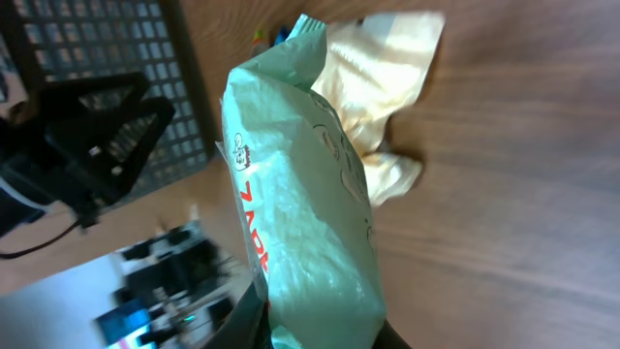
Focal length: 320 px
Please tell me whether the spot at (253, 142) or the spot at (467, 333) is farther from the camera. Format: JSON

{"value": "spot at (467, 333)"}

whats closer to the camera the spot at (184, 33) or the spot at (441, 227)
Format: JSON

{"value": "spot at (441, 227)"}

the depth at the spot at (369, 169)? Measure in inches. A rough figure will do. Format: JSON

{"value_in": 11}

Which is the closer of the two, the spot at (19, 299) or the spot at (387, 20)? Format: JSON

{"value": "spot at (387, 20)"}

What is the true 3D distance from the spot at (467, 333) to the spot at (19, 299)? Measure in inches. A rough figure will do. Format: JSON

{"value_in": 195}

